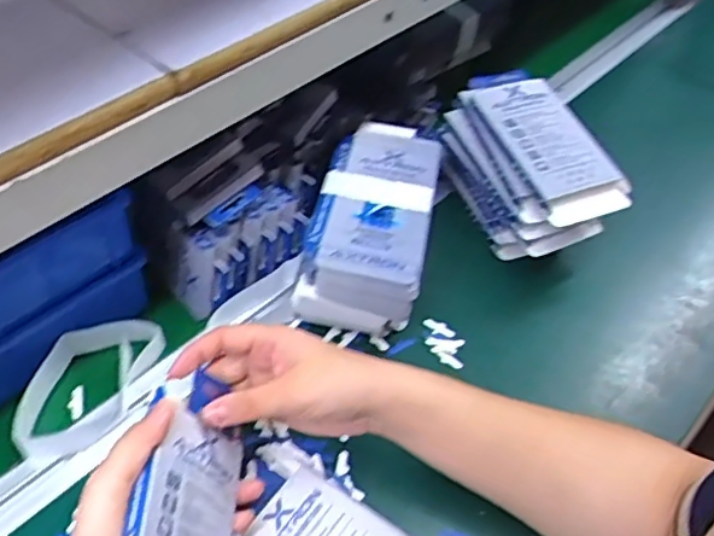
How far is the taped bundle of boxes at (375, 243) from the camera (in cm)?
61.0
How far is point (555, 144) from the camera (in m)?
0.617
